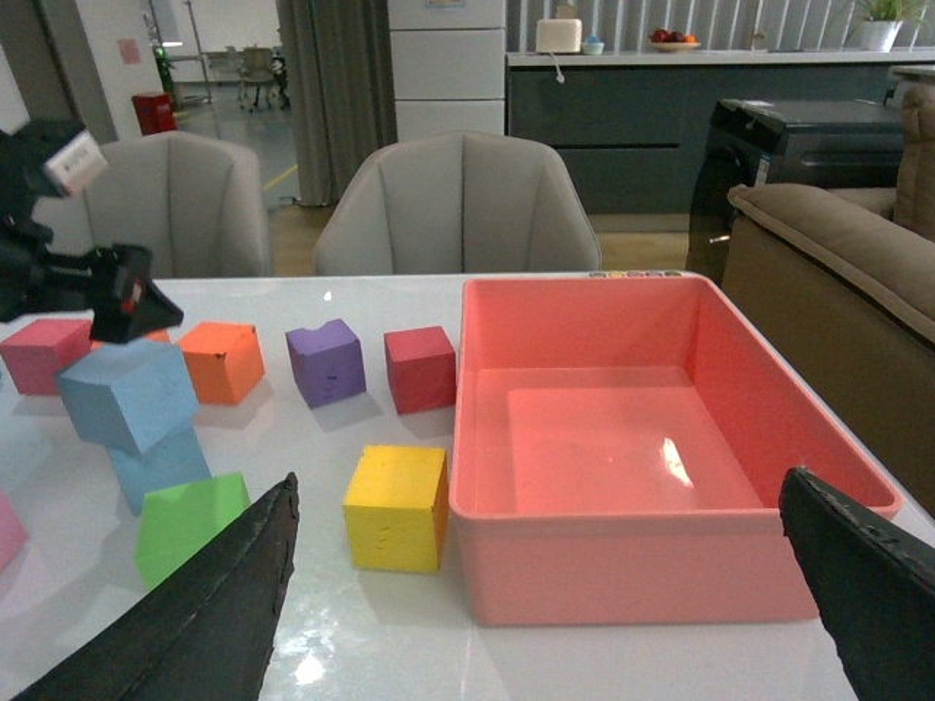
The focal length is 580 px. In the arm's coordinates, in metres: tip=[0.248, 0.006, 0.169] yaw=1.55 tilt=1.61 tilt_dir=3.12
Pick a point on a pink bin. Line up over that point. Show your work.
Pink bin: at (658, 549)
Where the gripper would land: below the picture
Error right in the picture: about 0.091 m
Error up in the picture: about 0.156 m
Picture right, in the arm's axes = (cos(yaw), sin(yaw)) = (cos(1.55), sin(1.55)) = (0.021, 1.000)
Picture up, in the arm's axes = (-sin(yaw), cos(yaw)) = (-1.000, 0.021)
Move = error right * picture right + error up * picture up = 0.091 * (0.021, 1.000) + 0.156 * (-1.000, 0.021) = (-0.154, 0.094) m
New position = tip + move = (0.248, 0.006) + (-0.154, 0.094) = (0.094, 0.100) m
Distance to move = sqrt((-0.154)^2 + 0.094^2) = 0.180 m
Lined up before the move (within 0.02 m)? 0.180 >= 0.02, so no
